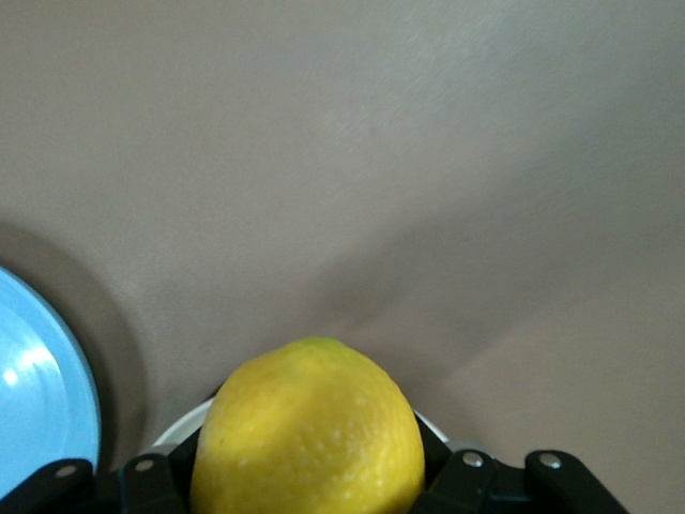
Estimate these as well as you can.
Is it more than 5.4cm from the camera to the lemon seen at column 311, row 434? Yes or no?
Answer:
yes
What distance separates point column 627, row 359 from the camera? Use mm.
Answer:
It's roughly 227mm from the lens.
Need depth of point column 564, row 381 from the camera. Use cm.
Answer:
About 22.7cm.
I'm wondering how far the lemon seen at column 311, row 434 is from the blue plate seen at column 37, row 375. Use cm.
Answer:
They're about 17.1cm apart.
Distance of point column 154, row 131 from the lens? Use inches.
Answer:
It's roughly 8.1in from the lens.
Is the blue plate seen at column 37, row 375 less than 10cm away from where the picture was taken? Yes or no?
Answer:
no
